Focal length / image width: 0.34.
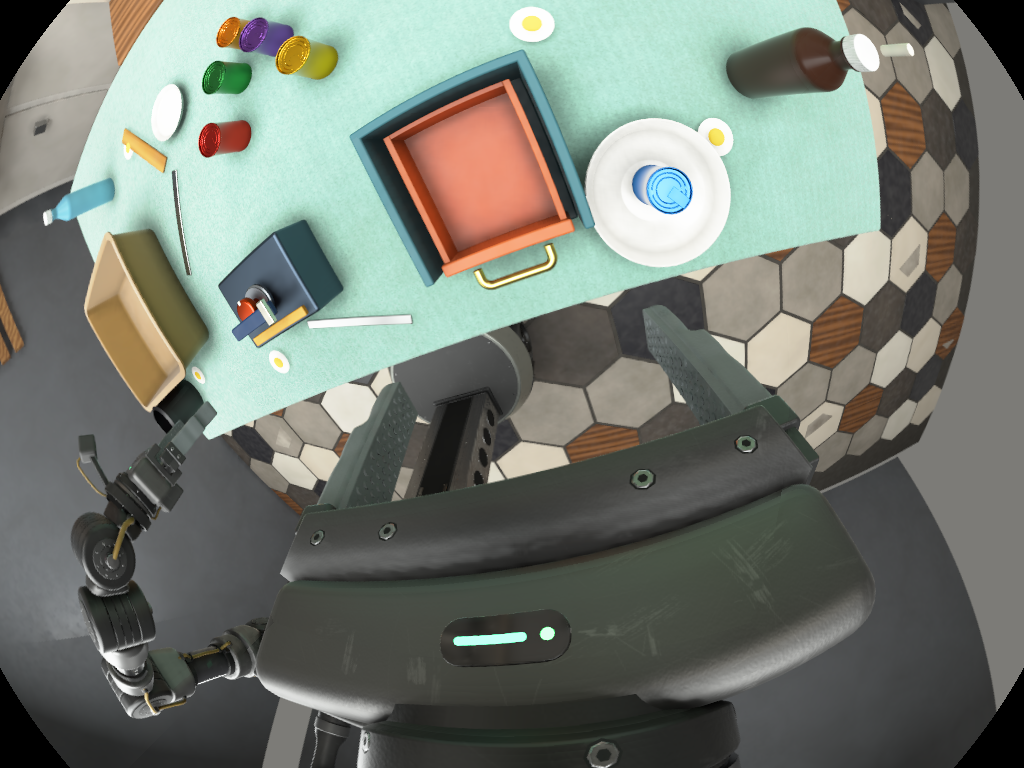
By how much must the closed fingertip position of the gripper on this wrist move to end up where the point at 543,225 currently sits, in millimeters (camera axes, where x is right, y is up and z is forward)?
(30, 168, 213)

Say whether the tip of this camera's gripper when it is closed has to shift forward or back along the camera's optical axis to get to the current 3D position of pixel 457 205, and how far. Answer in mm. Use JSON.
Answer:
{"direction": "forward", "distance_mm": 239}

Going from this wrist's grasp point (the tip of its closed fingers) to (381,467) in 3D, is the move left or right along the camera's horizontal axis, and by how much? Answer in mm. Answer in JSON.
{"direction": "left", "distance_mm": 52}

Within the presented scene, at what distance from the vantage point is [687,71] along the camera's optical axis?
0.270 m

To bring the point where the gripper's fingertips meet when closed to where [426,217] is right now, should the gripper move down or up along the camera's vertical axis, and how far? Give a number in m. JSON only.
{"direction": "up", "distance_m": 0.181}

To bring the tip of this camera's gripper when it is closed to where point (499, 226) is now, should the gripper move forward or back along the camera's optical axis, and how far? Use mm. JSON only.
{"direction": "forward", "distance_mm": 253}

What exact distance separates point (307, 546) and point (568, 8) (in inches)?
20.51

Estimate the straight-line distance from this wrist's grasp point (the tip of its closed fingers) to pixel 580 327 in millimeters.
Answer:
1234

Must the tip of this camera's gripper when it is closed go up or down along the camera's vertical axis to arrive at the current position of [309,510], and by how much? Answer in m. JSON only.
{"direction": "down", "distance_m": 0.047}

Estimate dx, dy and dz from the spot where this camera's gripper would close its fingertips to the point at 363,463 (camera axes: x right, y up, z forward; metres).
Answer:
(-0.055, -0.036, -0.042)

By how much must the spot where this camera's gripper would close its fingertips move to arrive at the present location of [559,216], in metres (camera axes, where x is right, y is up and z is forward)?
(0.047, 0.174, 0.201)

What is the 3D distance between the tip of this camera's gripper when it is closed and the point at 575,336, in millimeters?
1251

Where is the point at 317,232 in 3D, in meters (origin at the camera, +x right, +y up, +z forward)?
(-0.289, 0.225, 0.436)

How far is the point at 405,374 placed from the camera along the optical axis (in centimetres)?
123.1

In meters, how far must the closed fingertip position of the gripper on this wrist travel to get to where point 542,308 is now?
0.354

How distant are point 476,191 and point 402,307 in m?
0.210

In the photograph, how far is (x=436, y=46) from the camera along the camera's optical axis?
28.0 cm

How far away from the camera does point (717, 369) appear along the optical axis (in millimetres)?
91

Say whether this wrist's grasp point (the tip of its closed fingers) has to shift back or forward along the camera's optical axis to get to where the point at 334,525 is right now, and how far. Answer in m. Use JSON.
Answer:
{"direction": "back", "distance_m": 0.082}

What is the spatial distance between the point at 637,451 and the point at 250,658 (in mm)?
826
